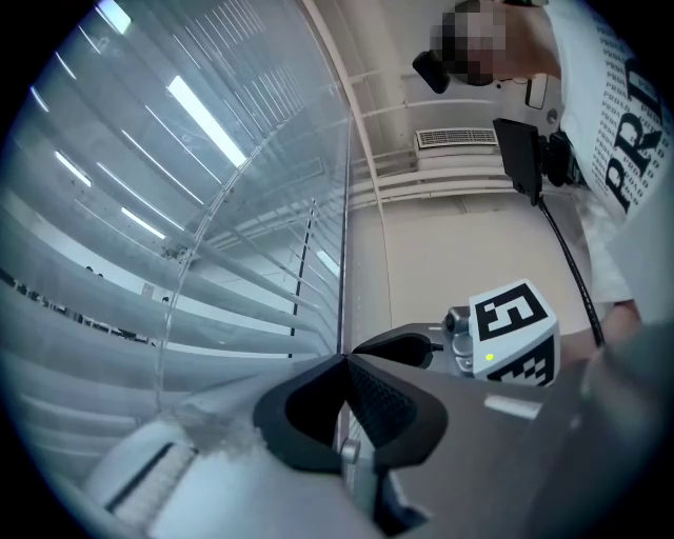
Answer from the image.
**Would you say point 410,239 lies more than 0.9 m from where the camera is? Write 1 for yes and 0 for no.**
1

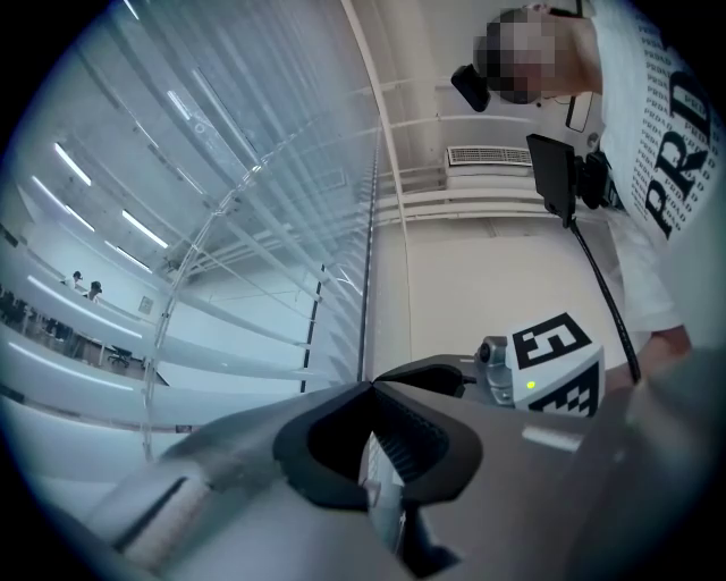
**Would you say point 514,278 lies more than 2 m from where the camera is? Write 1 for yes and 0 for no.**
0

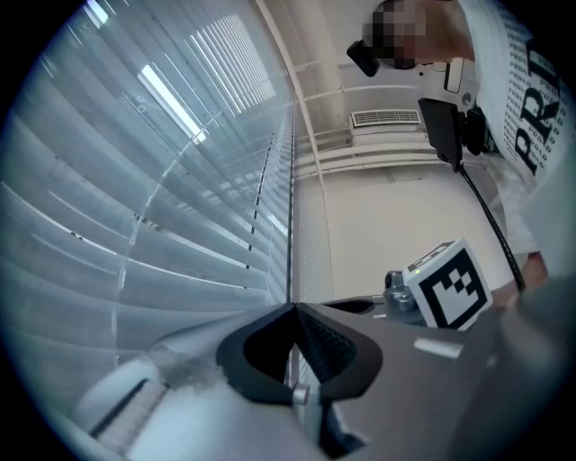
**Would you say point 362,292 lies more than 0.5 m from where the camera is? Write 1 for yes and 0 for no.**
1

